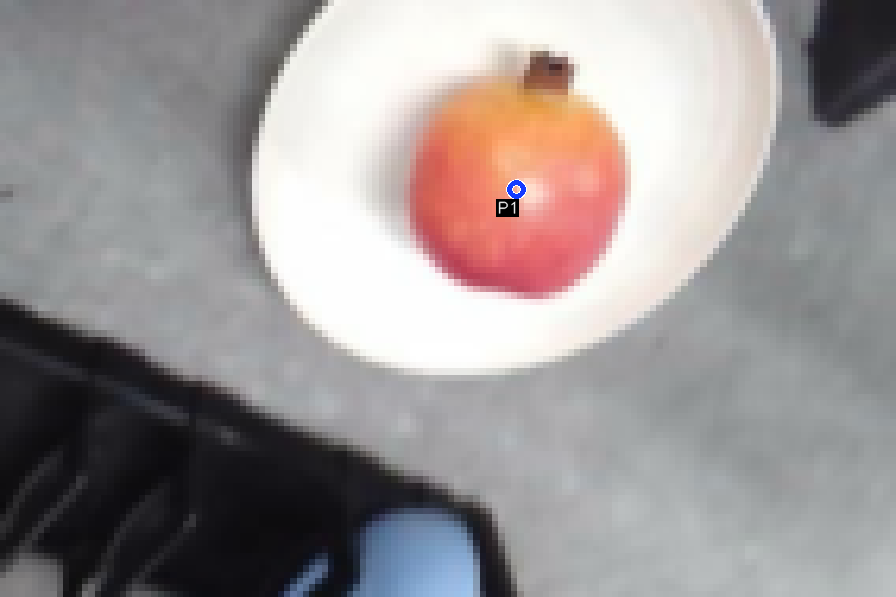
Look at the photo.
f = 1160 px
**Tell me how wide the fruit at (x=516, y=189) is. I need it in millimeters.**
80 mm.

